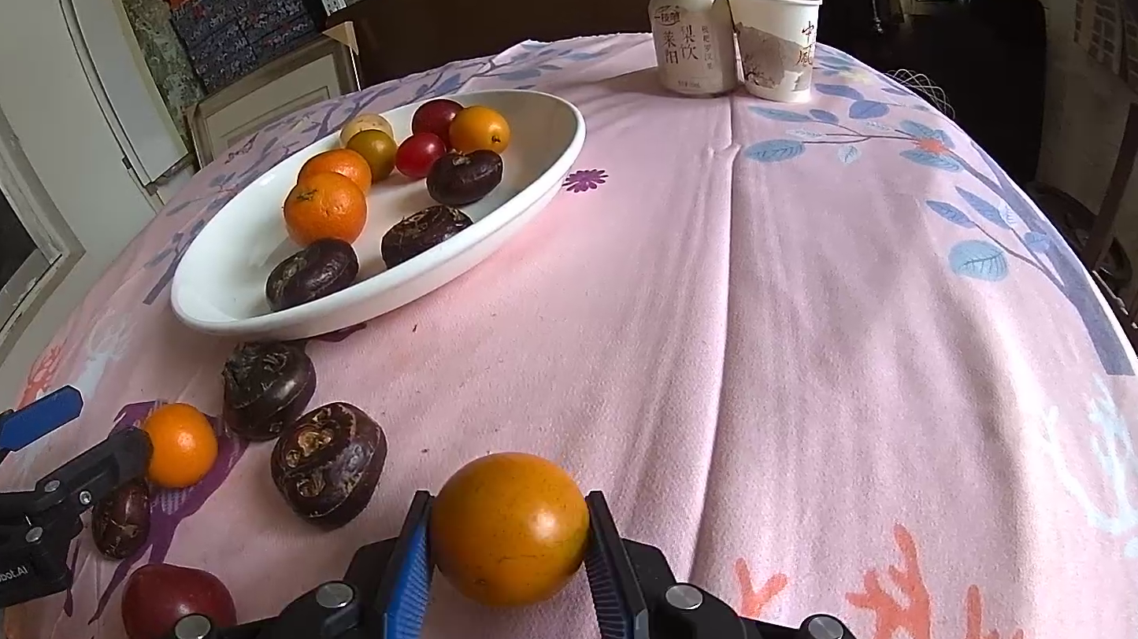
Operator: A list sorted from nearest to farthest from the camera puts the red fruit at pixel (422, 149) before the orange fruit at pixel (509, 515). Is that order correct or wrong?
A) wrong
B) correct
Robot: A) wrong
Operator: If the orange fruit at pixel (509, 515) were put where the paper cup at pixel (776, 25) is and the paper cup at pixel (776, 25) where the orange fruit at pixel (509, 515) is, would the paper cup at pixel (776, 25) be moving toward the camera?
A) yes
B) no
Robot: A) yes
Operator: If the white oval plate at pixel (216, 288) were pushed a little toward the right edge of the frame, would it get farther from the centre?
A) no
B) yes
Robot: A) no
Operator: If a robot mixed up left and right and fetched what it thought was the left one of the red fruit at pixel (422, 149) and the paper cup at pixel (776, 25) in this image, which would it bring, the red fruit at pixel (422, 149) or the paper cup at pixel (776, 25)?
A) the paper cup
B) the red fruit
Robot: A) the paper cup
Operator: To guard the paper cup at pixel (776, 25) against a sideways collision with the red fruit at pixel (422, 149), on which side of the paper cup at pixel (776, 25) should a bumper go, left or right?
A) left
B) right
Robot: A) left
